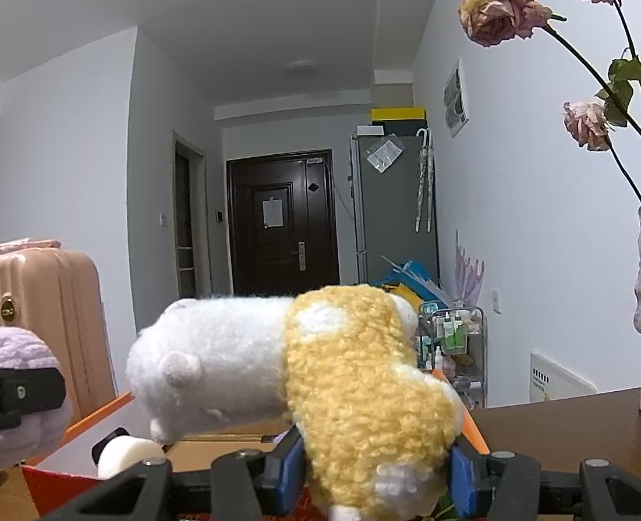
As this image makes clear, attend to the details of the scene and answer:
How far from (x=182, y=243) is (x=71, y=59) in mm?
1917

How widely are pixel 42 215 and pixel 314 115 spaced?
9.876 ft

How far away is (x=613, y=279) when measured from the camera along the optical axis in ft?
2.653

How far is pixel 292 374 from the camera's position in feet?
0.455

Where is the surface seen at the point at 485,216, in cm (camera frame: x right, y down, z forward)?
(70.9, -20.8, 179.1)

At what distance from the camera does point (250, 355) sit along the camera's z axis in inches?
5.57

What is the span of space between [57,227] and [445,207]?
258.3 cm

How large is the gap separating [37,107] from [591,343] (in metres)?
3.592

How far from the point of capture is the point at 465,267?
7.170ft

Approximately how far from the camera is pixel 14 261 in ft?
1.226

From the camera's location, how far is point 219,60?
3422mm

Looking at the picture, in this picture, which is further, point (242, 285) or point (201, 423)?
point (242, 285)

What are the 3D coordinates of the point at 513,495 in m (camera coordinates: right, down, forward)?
(0.037, 0.045, 0.068)

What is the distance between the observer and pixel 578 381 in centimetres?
96.2

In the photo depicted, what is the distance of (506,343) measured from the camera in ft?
5.184

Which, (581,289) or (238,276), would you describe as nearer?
(581,289)

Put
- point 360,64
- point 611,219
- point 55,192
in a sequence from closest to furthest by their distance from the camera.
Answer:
point 611,219 → point 55,192 → point 360,64

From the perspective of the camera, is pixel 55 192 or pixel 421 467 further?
pixel 55 192

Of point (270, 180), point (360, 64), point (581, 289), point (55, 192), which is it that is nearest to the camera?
point (581, 289)

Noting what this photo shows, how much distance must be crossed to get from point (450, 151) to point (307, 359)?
2433mm

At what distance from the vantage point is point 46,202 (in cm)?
260.7

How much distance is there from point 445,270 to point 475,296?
26.22 inches

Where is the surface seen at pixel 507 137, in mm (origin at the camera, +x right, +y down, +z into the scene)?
(661, -472, 1443)
